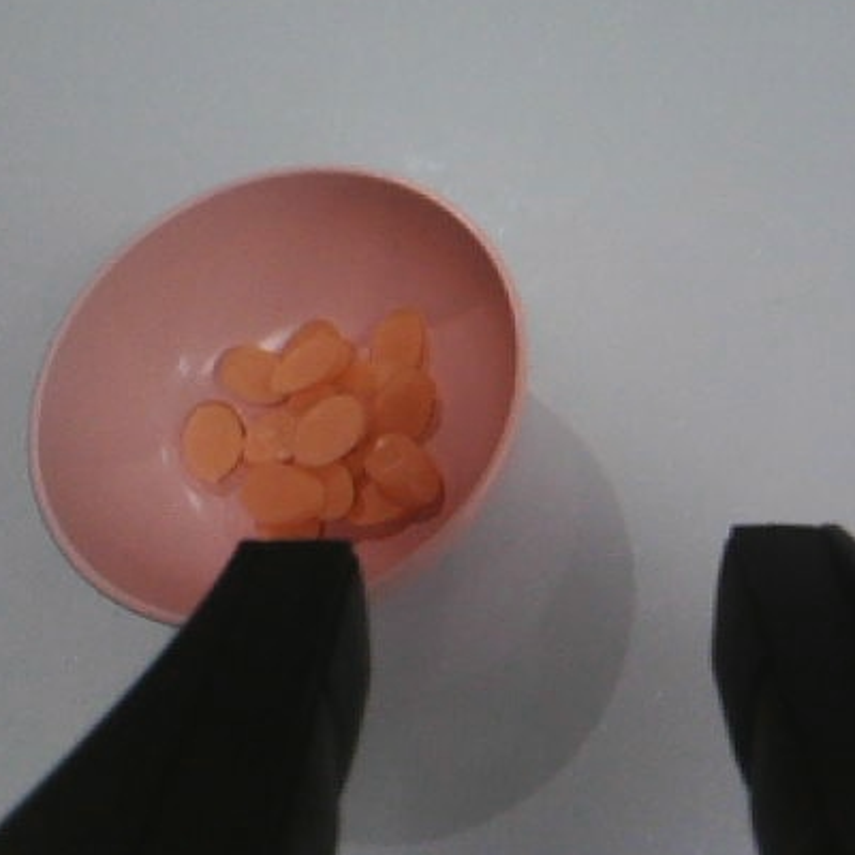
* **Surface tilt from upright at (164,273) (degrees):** 24
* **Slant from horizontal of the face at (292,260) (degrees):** 62
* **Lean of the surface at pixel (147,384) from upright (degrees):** 29
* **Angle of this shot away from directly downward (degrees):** 27
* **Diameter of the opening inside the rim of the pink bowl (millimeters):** 131
